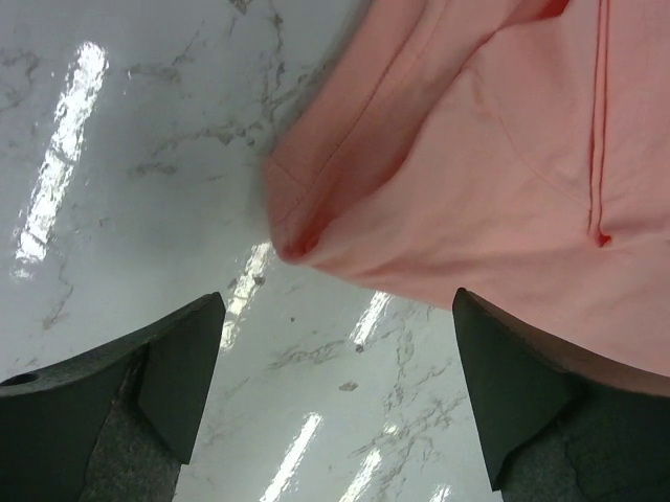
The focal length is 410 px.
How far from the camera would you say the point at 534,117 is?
0.200 m

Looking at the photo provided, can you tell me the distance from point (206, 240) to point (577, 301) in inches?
9.23

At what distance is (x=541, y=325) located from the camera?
0.250 m

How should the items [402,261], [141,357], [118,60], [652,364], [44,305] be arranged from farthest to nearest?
[652,364] → [402,261] → [44,305] → [118,60] → [141,357]

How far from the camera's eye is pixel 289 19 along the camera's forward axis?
5.84 inches

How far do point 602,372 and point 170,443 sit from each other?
10.0 centimetres

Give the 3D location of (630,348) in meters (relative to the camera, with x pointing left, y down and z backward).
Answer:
(-0.226, 0.075, -0.316)

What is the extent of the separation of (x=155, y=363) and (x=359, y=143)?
4.66 inches

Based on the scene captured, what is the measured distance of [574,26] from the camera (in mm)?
185

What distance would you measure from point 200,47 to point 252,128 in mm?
32

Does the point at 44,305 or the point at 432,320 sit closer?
the point at 44,305

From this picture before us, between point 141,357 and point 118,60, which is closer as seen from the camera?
point 141,357

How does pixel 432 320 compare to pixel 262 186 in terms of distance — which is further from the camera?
pixel 432 320

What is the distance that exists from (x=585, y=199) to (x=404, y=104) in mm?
133

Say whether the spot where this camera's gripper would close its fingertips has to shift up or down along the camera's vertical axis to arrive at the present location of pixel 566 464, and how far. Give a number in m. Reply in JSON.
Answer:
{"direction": "down", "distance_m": 0.021}

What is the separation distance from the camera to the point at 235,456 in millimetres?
219

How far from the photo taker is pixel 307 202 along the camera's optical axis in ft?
0.555

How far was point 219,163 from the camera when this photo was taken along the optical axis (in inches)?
6.28

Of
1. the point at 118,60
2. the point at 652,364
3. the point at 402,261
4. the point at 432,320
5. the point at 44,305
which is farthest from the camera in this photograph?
the point at 652,364

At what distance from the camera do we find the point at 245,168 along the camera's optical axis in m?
0.163

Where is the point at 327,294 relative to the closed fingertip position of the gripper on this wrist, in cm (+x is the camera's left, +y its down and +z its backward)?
(0.5, 0.2, -5.1)

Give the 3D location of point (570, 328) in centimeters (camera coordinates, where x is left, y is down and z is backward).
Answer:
(-15.2, 5.1, -27.0)

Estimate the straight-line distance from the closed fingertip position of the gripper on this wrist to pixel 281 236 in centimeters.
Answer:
3.9

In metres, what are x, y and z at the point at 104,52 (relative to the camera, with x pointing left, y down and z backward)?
(0.078, -0.066, -0.133)

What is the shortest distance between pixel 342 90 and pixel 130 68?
77 millimetres

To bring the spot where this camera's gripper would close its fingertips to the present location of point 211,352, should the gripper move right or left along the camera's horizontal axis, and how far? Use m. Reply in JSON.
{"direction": "left", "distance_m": 0.042}

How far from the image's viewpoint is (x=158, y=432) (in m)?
0.098
